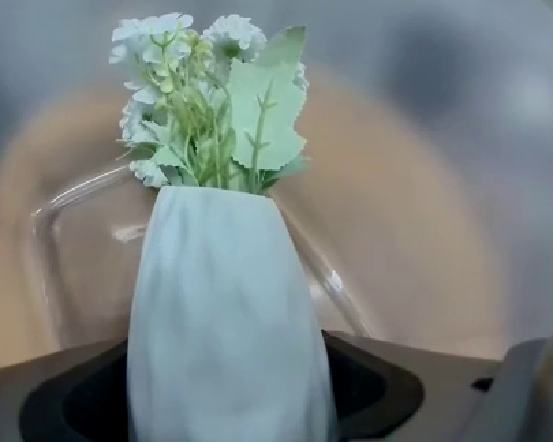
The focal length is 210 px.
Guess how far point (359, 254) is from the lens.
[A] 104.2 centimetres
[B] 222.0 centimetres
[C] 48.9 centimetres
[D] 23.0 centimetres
D
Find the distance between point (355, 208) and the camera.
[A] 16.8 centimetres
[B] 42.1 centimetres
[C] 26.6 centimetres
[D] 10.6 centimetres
C
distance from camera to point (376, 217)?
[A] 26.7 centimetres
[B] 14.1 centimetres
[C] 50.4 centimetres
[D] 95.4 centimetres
A
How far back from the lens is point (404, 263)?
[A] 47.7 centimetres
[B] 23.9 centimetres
B
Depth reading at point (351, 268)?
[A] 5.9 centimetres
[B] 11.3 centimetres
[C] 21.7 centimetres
C
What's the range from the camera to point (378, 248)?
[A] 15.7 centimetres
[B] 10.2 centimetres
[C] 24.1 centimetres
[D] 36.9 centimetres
C
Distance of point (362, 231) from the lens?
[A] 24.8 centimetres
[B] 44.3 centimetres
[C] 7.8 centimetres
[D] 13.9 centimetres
A
